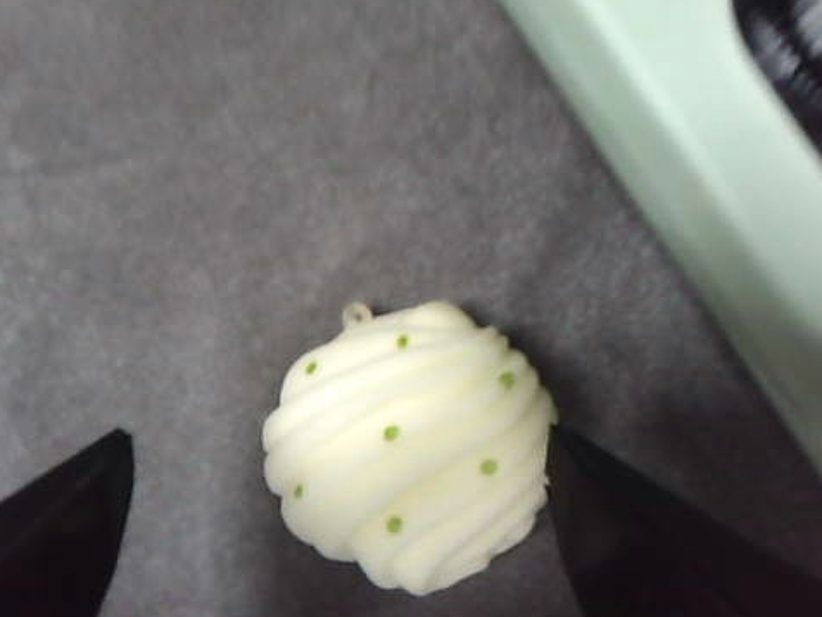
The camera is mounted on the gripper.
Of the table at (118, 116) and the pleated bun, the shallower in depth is the pleated bun.
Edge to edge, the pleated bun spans 5.4cm.
